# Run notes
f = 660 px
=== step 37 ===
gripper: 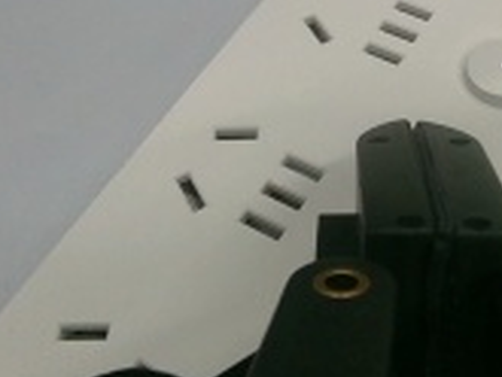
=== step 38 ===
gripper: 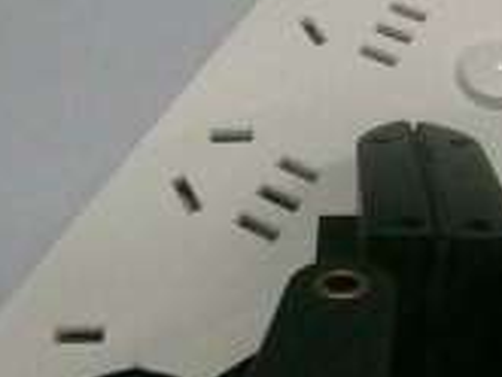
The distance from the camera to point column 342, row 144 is 4.8 inches.
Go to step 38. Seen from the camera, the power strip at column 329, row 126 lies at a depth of 4.8 inches.
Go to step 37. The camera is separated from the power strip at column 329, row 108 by 4.9 inches.
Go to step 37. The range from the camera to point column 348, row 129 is 4.8 inches.
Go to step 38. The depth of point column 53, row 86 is 7.2 inches.
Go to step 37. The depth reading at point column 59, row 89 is 7.1 inches.
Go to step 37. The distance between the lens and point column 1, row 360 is 4.3 inches.
